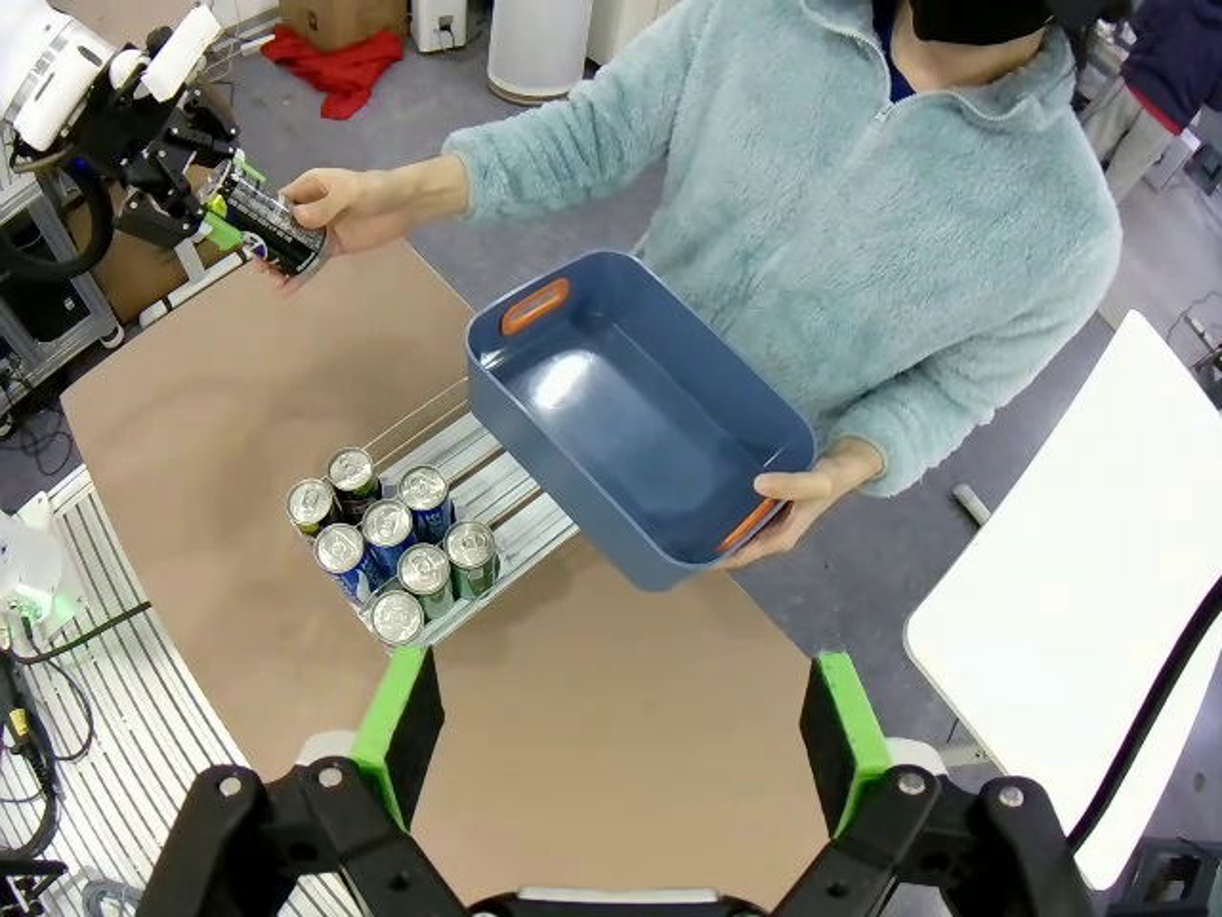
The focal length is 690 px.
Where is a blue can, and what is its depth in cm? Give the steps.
Location: (388, 520)
Edge pixels: (369, 549), (412, 524)
Size in the image = √((412 - 369)² + (549 - 524)²) = 50 px
True size ≈ 5.0 cm
Distance = focal length × true size / size in the image = 690 × 5.0 / 50 = 69.0 cm
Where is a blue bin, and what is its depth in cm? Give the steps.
Location: (646, 428)
Edge pixels: (512, 295), (751, 534)
Size in the image = √((751 - 512)² + (534 - 295)²) = 338 px
True size ≈ 30.0 cm
Distance = focal length × true size / size in the image = 690 × 30.0 / 338 = 61.2 cm
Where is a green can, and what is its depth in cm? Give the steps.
Location: (472, 554)
Edge pixels: (450, 565), (497, 554)
Size in the image = √((497 - 450)² + (565 - 554)²) = 48 px
True size ≈ 4.8 cm
Distance = focal length × true size / size in the image = 690 × 4.8 / 48 = 69.0 cm
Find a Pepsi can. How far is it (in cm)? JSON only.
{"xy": [340, 553], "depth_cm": 64.4}
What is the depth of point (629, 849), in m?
0.69
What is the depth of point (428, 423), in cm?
87.4
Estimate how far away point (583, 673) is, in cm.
76.9
